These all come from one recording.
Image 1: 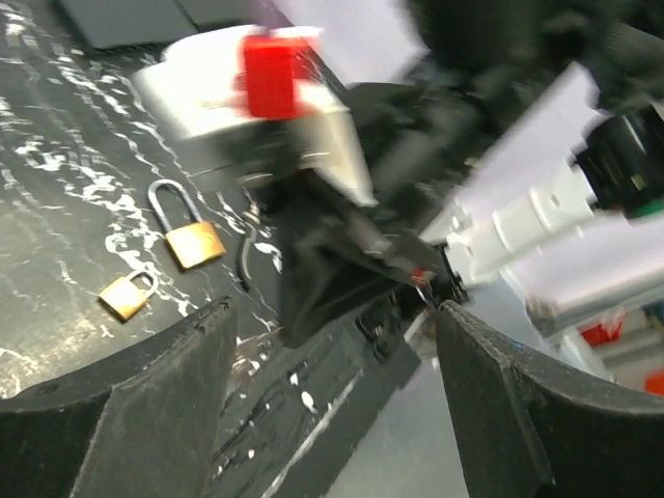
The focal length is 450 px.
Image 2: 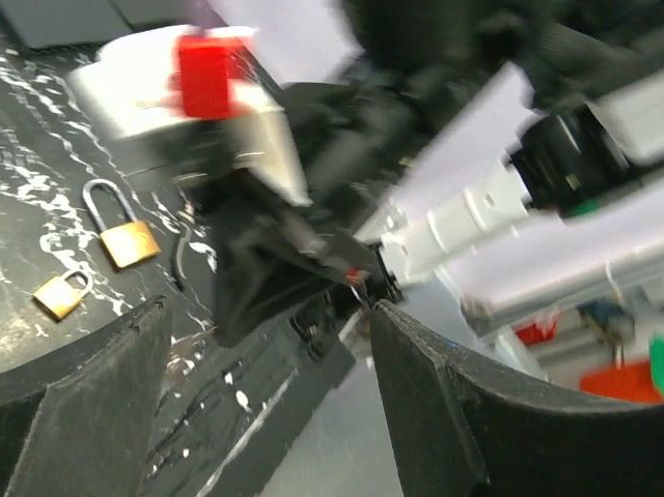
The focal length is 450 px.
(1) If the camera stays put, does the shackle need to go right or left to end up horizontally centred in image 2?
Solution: Right.
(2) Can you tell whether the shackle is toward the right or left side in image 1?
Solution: Left.
